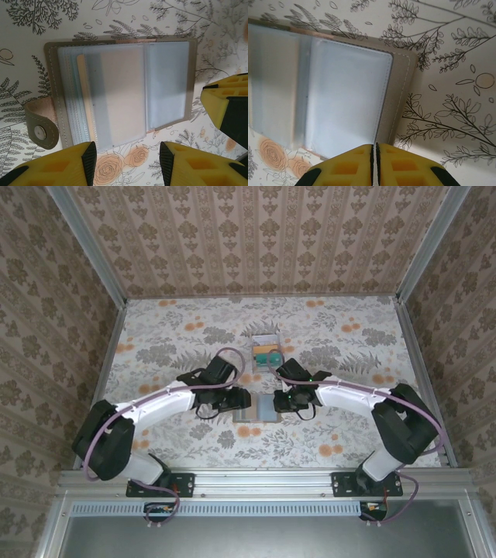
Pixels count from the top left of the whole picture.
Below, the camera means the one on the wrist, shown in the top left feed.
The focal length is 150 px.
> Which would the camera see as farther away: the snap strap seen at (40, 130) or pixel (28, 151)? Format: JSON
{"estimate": "pixel (28, 151)"}
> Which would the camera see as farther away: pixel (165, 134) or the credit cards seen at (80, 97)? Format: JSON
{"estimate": "pixel (165, 134)"}
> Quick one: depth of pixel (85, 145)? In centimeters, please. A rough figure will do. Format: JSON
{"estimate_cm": 8}
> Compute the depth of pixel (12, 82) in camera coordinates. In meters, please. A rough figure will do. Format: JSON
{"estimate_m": 0.11}
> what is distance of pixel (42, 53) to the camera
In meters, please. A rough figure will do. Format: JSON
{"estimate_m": 0.11}
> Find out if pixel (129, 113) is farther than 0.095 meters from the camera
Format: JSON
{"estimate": true}
